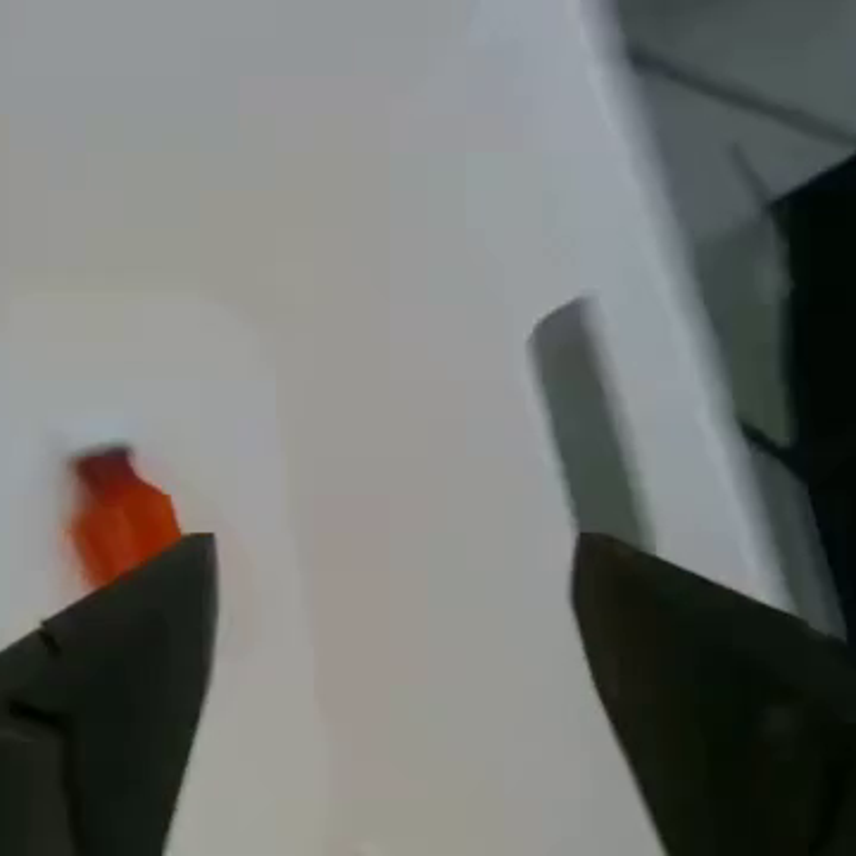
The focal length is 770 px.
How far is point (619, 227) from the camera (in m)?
0.224
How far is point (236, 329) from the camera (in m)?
0.396
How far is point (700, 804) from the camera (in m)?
0.075
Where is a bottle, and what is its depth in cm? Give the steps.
Position in the image: (127, 531)
Edge pixels: (69, 531), (157, 487)
Apparent span = √((157 − 69)² + (531 − 487)²) = 98 px
True span ≈ 4.2 cm
Distance from the camera = focal length × true span ÷ apparent span = 770 × 4.2 ÷ 98 = 33.0 cm
